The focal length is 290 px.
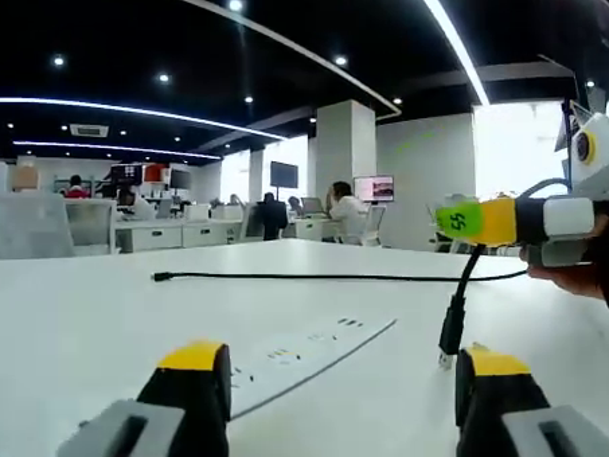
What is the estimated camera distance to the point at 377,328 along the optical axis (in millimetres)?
242

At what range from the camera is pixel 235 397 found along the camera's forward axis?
145mm

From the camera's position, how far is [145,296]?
31.7cm

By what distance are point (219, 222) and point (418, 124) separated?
3.998 m

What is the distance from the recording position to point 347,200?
10.228 feet

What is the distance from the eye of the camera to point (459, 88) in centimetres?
354.3

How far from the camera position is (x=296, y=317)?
279 millimetres

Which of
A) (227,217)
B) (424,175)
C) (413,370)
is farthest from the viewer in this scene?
(424,175)

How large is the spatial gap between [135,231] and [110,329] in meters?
1.825

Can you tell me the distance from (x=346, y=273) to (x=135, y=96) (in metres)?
4.965

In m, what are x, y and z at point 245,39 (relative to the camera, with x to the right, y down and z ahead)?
(-0.762, -2.195, 2.761)

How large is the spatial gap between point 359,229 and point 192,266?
269.2cm

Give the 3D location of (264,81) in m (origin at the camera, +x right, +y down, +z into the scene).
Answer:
(-0.658, -2.202, 3.856)

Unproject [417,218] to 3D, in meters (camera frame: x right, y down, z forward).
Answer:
(1.972, -0.164, 4.698)

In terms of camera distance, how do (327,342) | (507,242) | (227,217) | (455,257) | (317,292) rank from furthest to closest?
(227,217) > (455,257) > (317,292) > (327,342) > (507,242)

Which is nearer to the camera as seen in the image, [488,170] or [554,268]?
[554,268]

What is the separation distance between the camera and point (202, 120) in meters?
4.887

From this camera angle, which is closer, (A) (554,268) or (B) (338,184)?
(A) (554,268)

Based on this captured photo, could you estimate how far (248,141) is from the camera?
5.981 metres

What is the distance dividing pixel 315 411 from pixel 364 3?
2.999 meters

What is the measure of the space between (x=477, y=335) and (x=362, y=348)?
4.09 inches

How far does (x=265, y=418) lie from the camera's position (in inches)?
5.02
